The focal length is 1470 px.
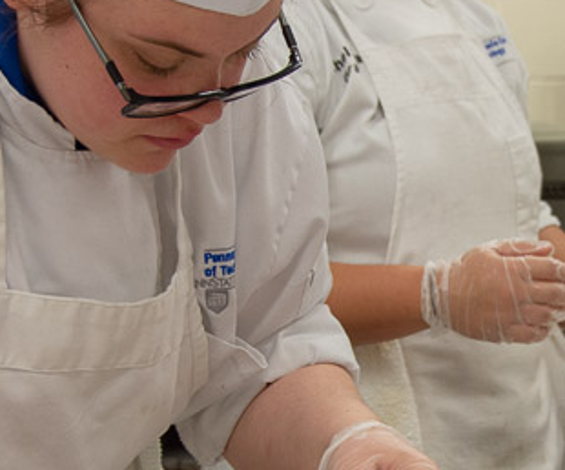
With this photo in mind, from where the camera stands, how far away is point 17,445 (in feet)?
4.22

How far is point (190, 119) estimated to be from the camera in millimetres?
1212

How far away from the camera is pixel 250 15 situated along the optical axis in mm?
1196

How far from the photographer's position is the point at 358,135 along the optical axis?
2.12 m

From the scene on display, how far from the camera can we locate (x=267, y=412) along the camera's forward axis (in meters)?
1.51

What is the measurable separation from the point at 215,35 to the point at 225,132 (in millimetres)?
273

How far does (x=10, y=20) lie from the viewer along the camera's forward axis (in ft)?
4.05

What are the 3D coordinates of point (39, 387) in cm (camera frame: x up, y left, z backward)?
(-13, 21, -126)

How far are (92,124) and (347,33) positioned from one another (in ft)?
3.36

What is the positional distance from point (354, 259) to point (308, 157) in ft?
2.05

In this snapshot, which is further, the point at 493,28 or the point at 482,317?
the point at 493,28

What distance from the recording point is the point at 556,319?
2.01 m

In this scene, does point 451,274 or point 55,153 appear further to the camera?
point 451,274

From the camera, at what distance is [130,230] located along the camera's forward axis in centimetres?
133

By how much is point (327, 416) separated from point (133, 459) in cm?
22

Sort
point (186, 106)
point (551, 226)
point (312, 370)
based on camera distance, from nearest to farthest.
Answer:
point (186, 106) → point (312, 370) → point (551, 226)

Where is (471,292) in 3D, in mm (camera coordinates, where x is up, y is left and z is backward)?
(-78, -258, -1996)

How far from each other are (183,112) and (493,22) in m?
1.38

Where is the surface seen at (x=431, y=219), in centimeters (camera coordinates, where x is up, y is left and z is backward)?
(2, -22, -218)

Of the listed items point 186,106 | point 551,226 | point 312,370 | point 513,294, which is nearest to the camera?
point 186,106

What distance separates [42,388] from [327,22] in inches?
40.6

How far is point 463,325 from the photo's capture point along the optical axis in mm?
2028

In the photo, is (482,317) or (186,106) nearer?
(186,106)
